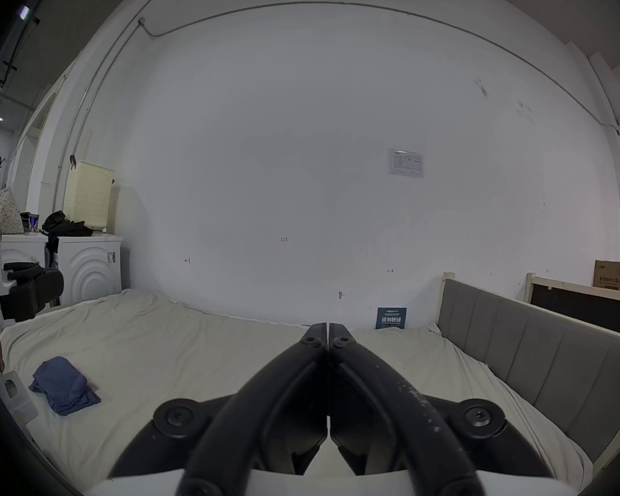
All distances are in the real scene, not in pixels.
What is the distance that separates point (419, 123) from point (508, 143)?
2.679 ft

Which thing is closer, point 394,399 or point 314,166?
point 394,399

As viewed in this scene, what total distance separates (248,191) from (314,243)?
49.5cm

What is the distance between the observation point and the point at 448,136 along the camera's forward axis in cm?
108.6

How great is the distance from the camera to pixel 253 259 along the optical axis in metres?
1.227

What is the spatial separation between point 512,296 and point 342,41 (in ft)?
7.554

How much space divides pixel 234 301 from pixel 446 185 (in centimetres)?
147.1

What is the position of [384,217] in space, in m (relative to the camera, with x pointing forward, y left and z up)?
(1.153, -0.417, 0.171)

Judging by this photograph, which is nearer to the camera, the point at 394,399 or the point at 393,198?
the point at 394,399

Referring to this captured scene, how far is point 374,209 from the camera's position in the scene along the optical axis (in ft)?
3.795

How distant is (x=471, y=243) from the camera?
3.620 ft

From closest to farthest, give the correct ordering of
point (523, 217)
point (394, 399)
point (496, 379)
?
1. point (394, 399)
2. point (496, 379)
3. point (523, 217)

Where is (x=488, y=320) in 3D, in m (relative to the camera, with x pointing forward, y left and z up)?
(0.609, -0.671, -0.298)

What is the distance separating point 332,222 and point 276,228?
0.318 meters

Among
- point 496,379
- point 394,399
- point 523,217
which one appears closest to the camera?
point 394,399

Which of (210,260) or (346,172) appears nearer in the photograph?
(346,172)

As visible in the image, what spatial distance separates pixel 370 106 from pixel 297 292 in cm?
121.6

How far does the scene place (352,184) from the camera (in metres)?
1.161

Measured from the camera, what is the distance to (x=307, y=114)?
1.162m

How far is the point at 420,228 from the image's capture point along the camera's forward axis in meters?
1.136

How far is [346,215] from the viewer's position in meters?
1.172

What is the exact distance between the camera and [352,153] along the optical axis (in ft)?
3.781

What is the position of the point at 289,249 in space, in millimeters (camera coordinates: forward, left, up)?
(1207, 117, -9)
